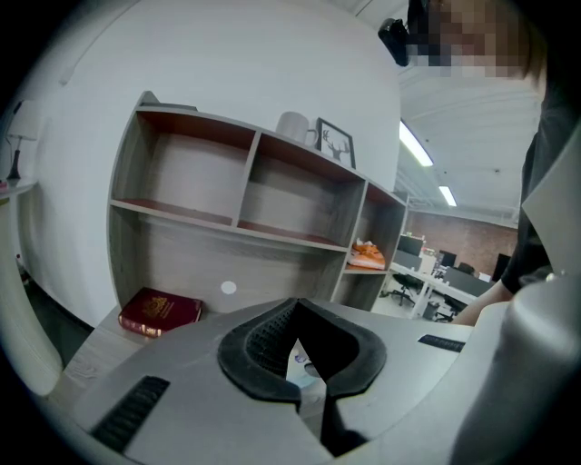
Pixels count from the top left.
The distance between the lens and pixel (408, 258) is 197.4 centimeters.
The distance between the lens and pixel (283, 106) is 35.1 centimeters.
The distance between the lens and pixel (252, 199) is 38.8 centimeters.
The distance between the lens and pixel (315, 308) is 9.1 centimeters.
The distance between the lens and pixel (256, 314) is 7.8 centimeters.
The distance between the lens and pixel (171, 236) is 32.3 centimeters.
